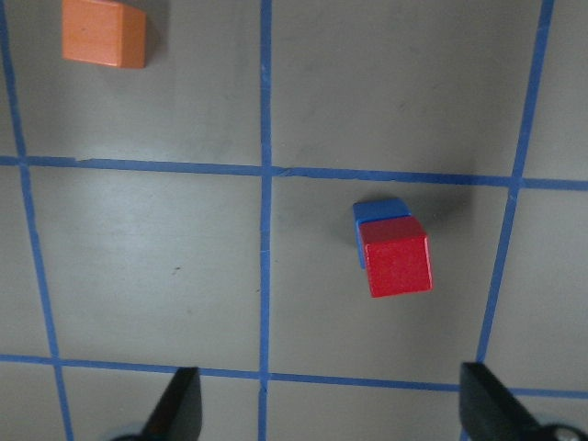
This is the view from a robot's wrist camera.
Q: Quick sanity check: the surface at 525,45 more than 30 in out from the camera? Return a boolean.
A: False
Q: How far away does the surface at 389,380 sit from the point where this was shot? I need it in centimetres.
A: 48.3 cm
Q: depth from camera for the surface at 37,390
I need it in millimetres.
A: 514 mm
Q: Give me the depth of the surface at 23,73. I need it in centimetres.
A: 39.8 cm
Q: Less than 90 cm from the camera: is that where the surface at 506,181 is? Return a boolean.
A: True
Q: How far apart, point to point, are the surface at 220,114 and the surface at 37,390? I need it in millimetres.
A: 410 mm
